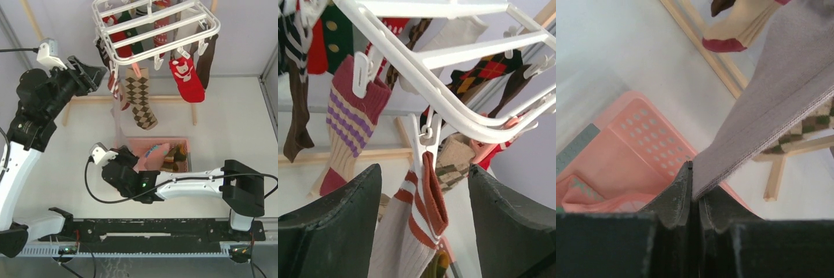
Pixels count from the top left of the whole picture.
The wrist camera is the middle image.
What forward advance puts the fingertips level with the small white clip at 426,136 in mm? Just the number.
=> 50
